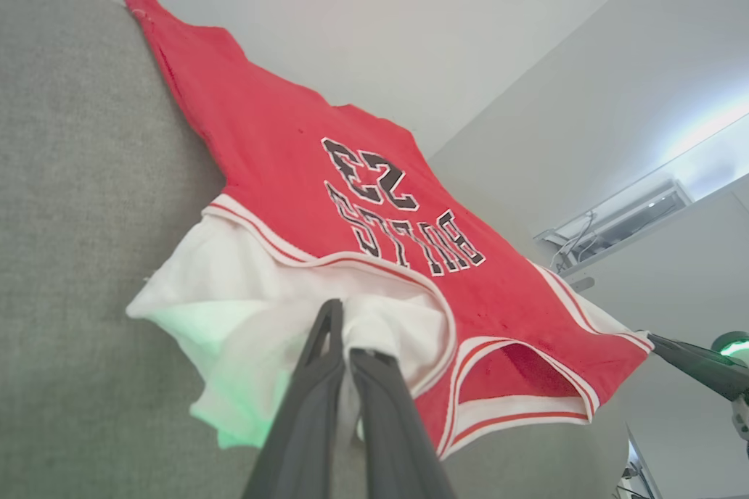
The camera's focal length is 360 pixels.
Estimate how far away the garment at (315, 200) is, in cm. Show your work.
Actual size ≈ 38.5 cm
Endpoints: (160, 67), (573, 422)
Size in the image = √((573 − 160)² + (422 − 67)²) = 545 px
Depth = focal length × actual size ÷ size in the image = 360 × 38.5 ÷ 545 = 25.4 cm
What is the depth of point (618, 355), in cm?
28.4
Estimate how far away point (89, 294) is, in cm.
14.9
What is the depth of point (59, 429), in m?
0.123
